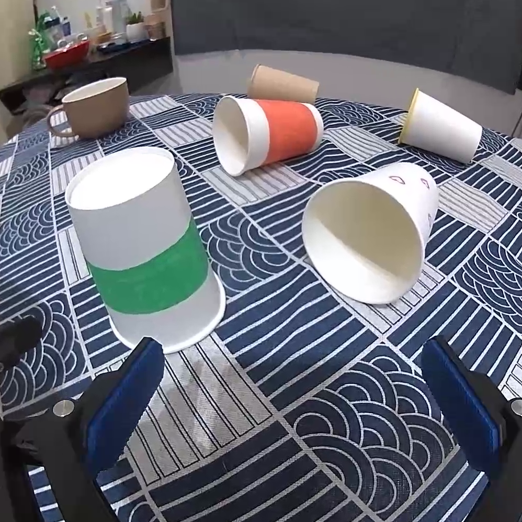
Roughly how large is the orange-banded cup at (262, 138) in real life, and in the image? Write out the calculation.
Real span ~ 10.7 cm
Edge pixels: (212, 134), (319, 143)
Apparent span = sqrt((319 - 212)**2 + (143 - 134)**2) = 107 px
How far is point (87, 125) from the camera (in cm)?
35.5
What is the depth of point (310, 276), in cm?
20.7
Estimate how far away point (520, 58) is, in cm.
69.4
